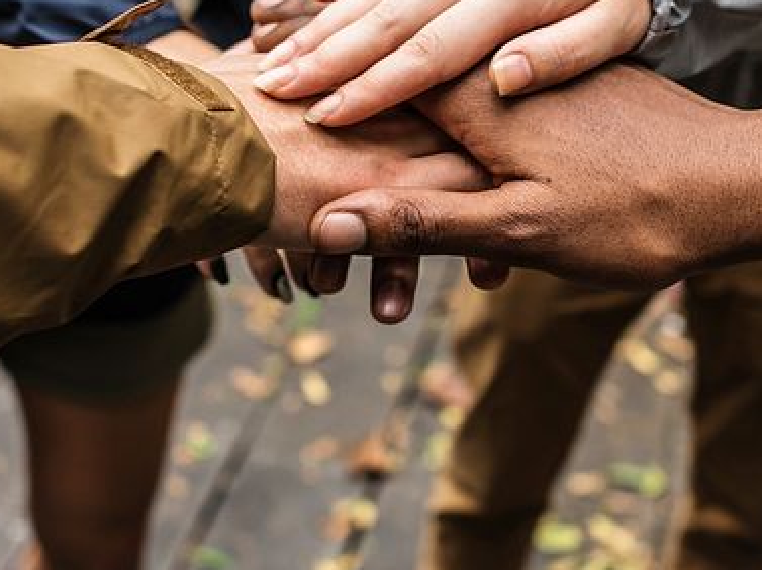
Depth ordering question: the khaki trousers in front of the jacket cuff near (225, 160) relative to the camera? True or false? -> False.
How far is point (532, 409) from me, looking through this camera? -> Around 1.620 m.
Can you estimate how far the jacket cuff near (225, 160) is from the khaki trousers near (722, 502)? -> Around 0.801 m.
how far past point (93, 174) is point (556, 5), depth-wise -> Around 0.193 m.
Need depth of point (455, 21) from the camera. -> Around 1.129 m.
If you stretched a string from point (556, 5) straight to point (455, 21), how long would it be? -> Around 0.070 m.
